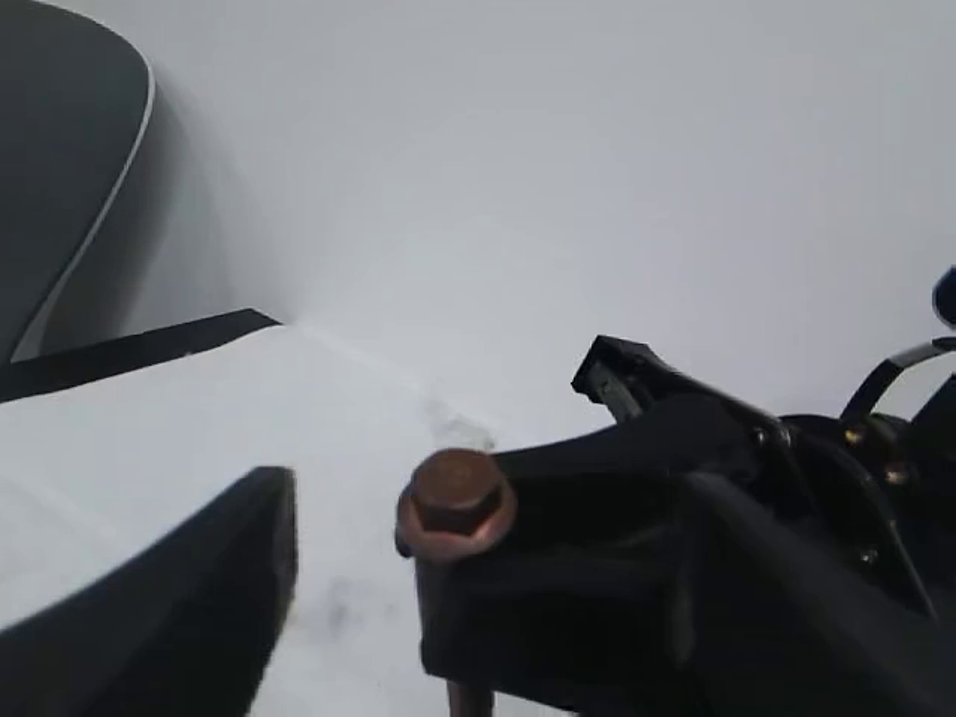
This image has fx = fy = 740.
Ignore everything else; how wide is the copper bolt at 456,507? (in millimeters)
20 mm
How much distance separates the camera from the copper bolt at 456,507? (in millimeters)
121 mm
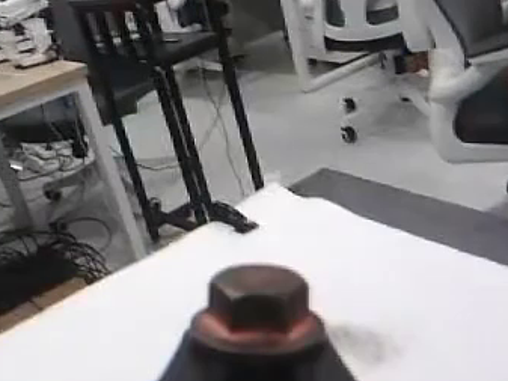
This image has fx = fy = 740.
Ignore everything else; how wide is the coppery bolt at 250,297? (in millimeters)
14 mm
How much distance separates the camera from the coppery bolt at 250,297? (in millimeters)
104 mm
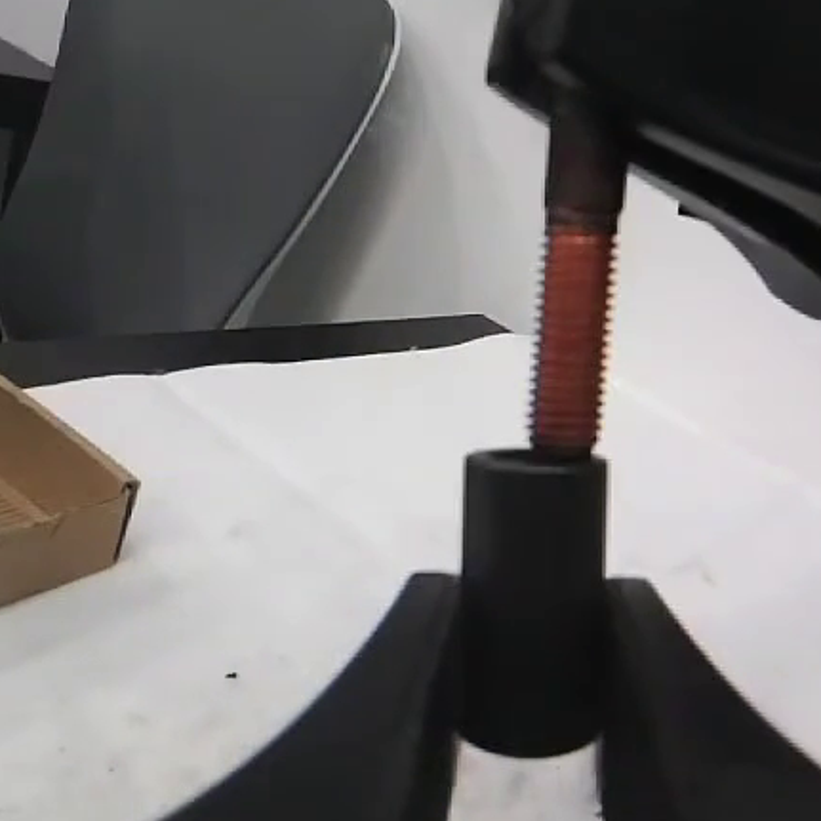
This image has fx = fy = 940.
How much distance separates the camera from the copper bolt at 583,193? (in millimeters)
107 mm
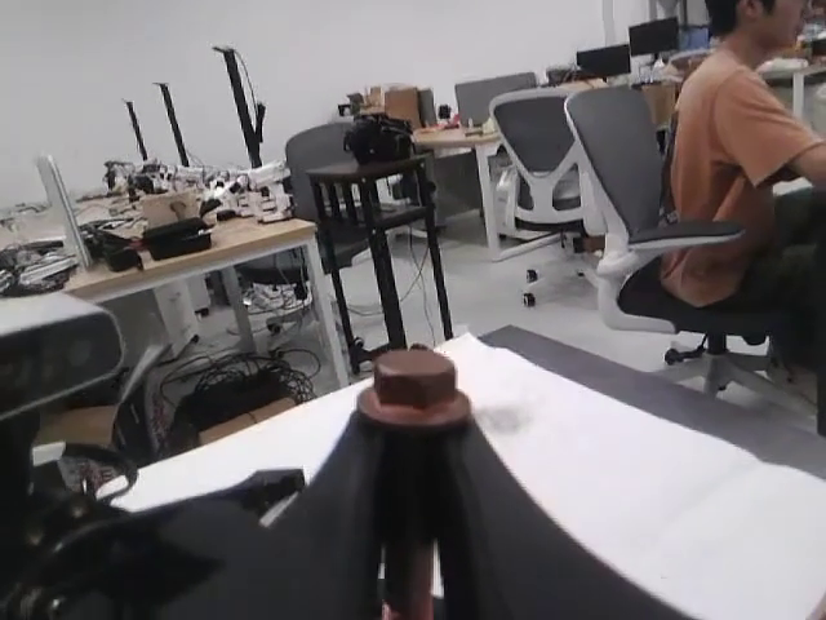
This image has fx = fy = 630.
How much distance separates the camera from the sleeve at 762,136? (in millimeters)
1371 mm
